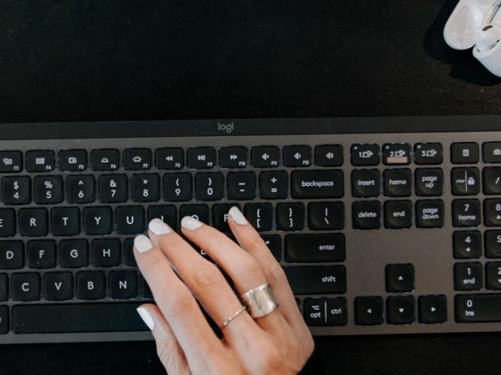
distance from the keyboard seen at (287, 181) to the keyboard key seen at (77, 318), in millimeters? Tell me briefly.
149 millimeters or so.
